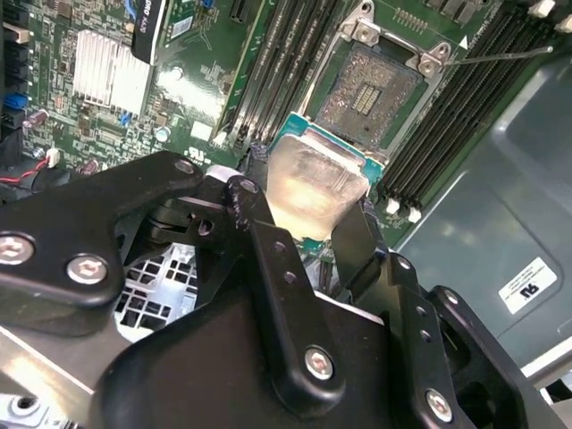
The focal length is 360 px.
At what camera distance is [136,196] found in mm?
83

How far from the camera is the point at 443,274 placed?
0.246 meters

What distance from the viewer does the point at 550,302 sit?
16.9cm

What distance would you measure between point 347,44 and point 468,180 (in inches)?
5.10

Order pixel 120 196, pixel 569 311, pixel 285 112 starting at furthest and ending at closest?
pixel 285 112 → pixel 569 311 → pixel 120 196

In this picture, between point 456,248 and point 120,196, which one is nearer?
point 120,196

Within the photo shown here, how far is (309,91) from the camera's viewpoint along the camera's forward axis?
23.5 cm

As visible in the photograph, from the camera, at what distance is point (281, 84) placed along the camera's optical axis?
233mm

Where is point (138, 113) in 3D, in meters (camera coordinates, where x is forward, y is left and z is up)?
(0.241, 0.099, 0.068)

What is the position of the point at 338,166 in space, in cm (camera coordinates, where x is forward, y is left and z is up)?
(14.0, -2.1, 1.8)

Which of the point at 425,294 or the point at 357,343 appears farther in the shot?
the point at 425,294

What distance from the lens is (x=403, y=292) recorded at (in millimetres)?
99

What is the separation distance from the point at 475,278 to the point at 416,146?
0.099 meters

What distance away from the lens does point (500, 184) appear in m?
0.226

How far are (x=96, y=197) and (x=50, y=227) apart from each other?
0.046 ft

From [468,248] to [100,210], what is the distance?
22.7 cm

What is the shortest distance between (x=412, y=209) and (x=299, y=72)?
0.439 ft

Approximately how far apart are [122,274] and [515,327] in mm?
196

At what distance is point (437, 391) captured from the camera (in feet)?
0.231

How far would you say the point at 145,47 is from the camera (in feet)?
0.523

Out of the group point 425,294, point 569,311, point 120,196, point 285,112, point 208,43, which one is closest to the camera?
point 120,196

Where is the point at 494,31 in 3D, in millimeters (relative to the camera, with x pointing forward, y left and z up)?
(210, -126, 109)
